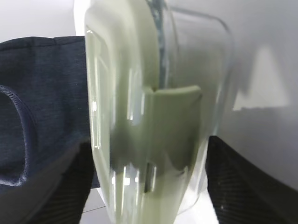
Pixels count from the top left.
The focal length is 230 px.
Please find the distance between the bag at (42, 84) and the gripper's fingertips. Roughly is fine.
25 cm.

